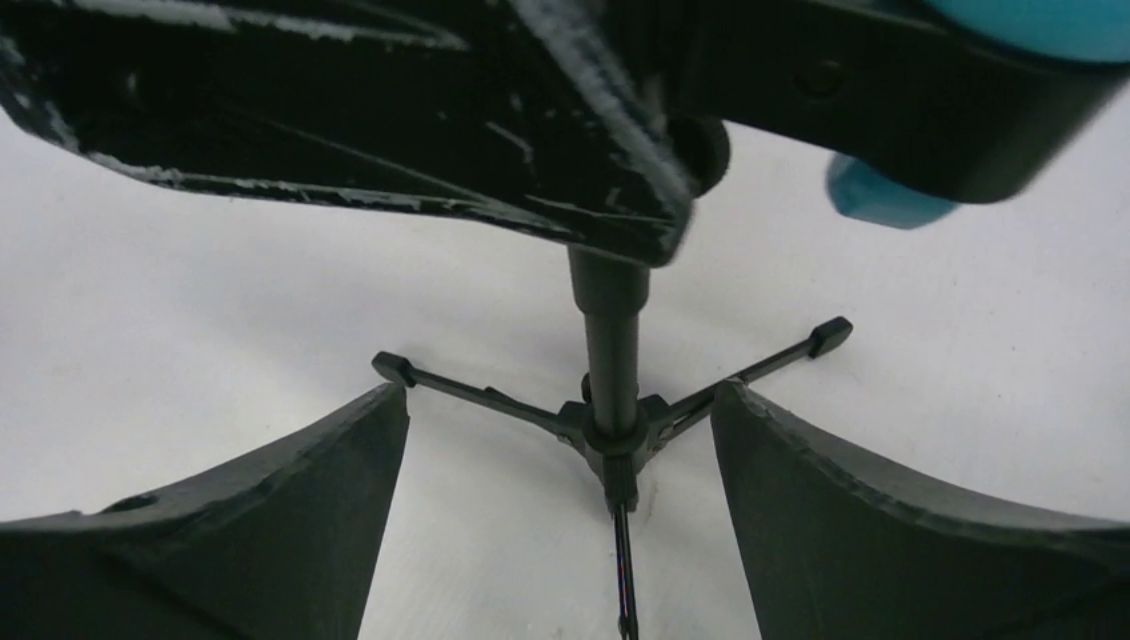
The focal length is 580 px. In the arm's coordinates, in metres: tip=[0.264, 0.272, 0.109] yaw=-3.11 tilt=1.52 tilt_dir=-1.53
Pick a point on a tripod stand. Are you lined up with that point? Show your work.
Tripod stand: pixel (617, 427)
Spot straight below the gripper: (594, 517)
Error right in the picture ≈ 0.013 m
Error up in the picture ≈ 0.005 m
Picture right, in the arm's axes = (cos(yaw), sin(yaw)) = (cos(-3.11), sin(-3.11)) = (-1.000, -0.032)
Picture up, in the arm's axes = (-sin(yaw), cos(yaw)) = (0.032, -1.000)
Move = error right × picture right + error up × picture up = 0.013 × (-1.000, -0.032) + 0.005 × (0.032, -1.000) = (-0.013, -0.005) m
Target = tip + move = (0.264, 0.272) + (-0.013, -0.005) = (0.251, 0.267) m
Distance to move = √((-0.013)² + (-0.005)²) = 0.014 m
Lined up (within 0.02 m)? 0.014 < 0.02, so yes
